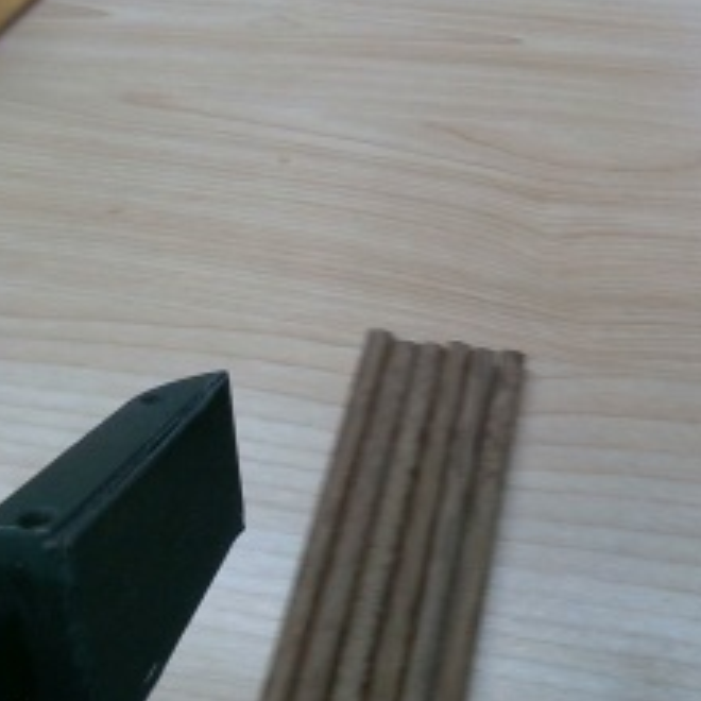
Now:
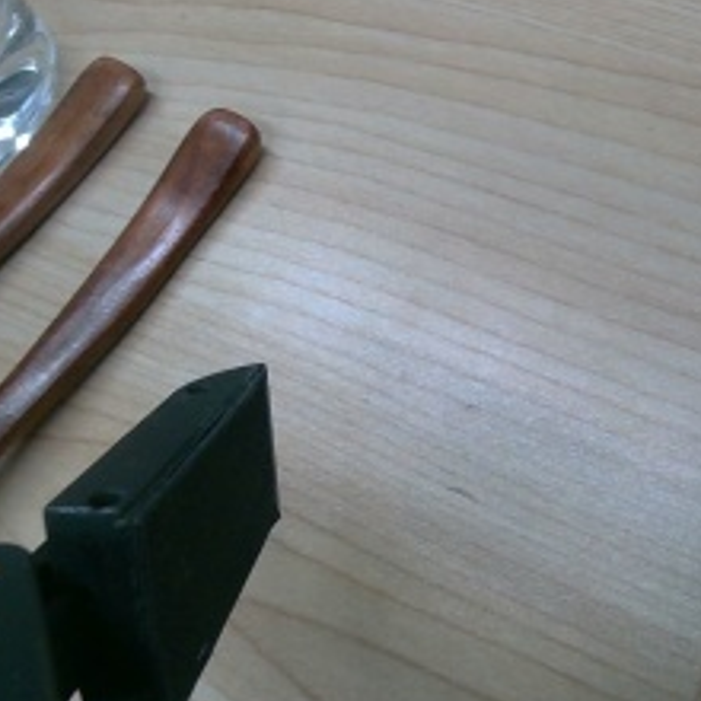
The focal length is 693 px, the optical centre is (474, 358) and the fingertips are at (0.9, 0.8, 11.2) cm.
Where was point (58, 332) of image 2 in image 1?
out of view
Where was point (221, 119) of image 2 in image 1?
out of view
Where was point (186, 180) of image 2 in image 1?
out of view
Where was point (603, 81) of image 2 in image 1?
[173, 335]
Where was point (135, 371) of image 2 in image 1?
out of view
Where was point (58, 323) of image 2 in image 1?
out of view
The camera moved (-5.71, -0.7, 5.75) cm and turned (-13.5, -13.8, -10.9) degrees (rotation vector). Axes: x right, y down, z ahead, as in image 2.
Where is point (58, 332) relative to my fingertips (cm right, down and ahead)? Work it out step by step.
Match in image 1: out of view, so can't triangulate
Depth ≈ 13.3 cm
Right of the camera = (x − centre x) × depth / focal length = (58 − 474) × 13.3 / 693 = -8.0 cm
Down from the camera = (y − centre y) × depth / focal length = (332 − 358) × 13.3 / 693 = -0.5 cm
From the fingertips = (right, down, depth) − fingertips = (-8.0, -0.5, 13.3) − (0.9, 0.8, 11.2) = (-8.9, -1.3, 2.1) cm
Would closing now pinch that exact spot? no
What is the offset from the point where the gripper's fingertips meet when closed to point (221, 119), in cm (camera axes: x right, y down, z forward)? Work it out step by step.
Match in image 1: out of view, so can't triangulate
Depth ≈ 14.5 cm
Right of the camera = (x − centre x) × depth / focal length = (221 − 474) × 14.5 / 693 = -5.3 cm
Down from the camera = (y − centre y) × depth / focal length = (119 − 358) × 14.5 / 693 = -5.0 cm
From the fingertips = (right, down, depth) − fingertips = (-5.3, -5.0, 14.5) − (0.9, 0.8, 11.2) = (-6.2, -5.8, 3.3) cm
Would closing now pinch that exact spot? no
